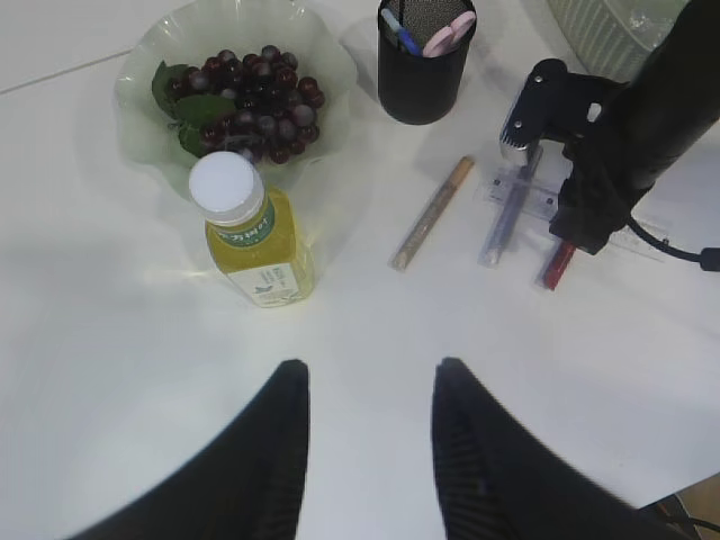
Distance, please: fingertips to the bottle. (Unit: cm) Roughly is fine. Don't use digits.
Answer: twenty-five centimetres
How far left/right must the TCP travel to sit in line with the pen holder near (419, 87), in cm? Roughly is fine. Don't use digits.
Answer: right five centimetres
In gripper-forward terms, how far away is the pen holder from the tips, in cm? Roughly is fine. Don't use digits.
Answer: forty-one centimetres
